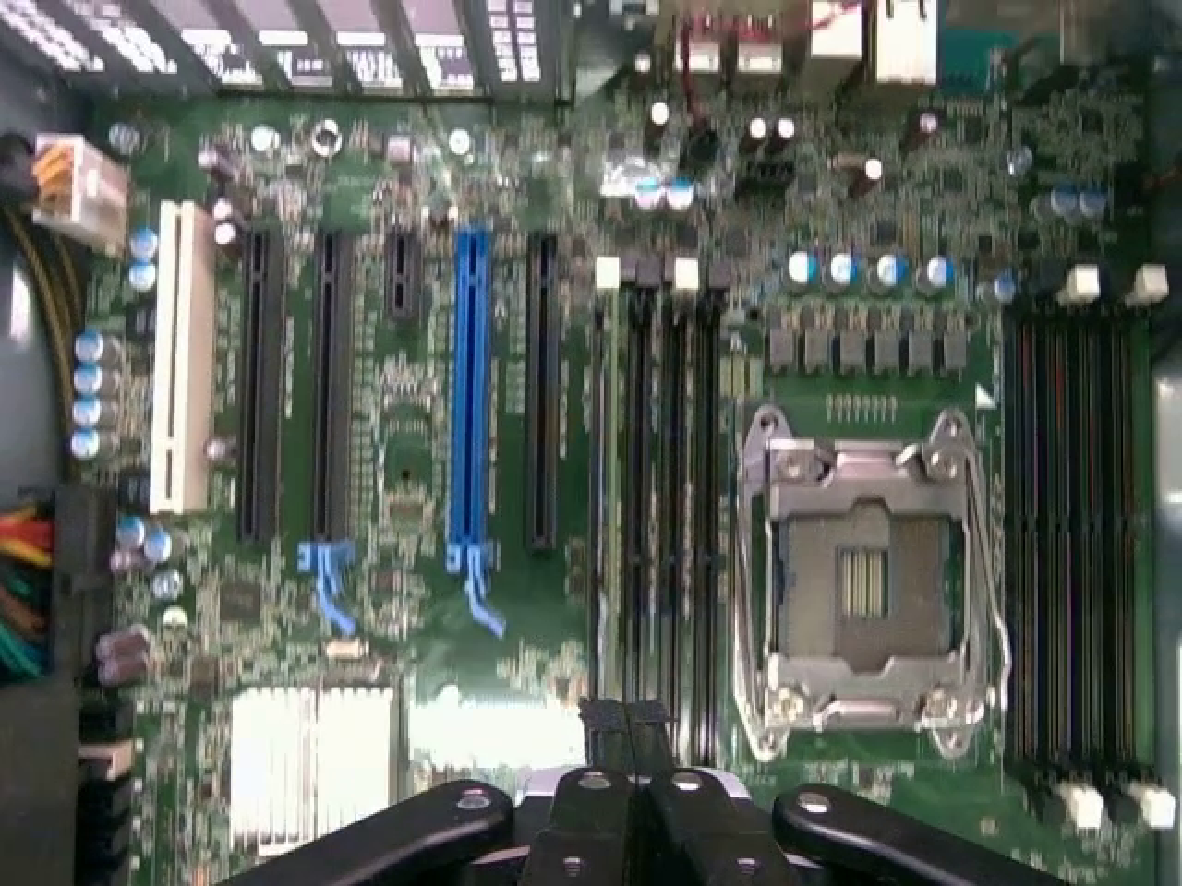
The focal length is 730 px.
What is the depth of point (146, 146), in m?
0.219
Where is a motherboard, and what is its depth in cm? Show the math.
Location: (556, 464)
Opposite edges: (78, 459), (1149, 457)
Span in pixels = sqrt((1149 - 78)^2 + (459 - 457)^2) = 1071 px
Actual span: about 32.5 cm
Depth = focal length * actual span / span in pixels = 730 * 32.5 / 1071 = 22.2 cm
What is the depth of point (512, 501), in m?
0.218
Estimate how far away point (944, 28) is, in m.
0.209
